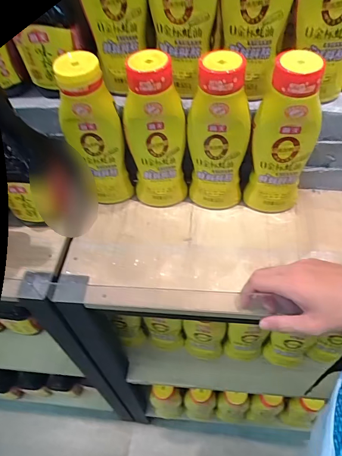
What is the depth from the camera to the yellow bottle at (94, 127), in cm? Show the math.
Edge pixels: (66, 52), (117, 203)
Physical size across the view ≈ 21.6 cm
Apparent size = sqrt((117 - 66)^2 + (203 - 52)^2) = 159 px
Focal length ≈ 360 px
Distance from the camera = focal length * physical size / apparent size = 360 * 21.6 / 159 = 48.9 cm
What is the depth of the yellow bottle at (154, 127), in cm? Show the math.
Edge pixels: (152, 49), (156, 207)
Physical size across the view ≈ 21.0 cm
Apparent size = sqrt((156 - 152)^2 + (207 - 49)^2) = 158 px
Distance from the camera = focal length * physical size / apparent size = 360 * 21.0 / 158 = 47.8 cm
